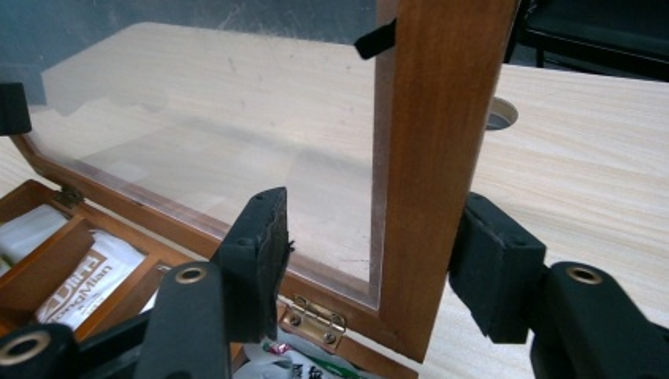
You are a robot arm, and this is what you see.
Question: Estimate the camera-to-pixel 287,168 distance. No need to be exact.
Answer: 98 mm.

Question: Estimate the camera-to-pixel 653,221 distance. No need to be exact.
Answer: 205 mm.

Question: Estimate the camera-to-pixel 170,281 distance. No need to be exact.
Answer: 63 mm.

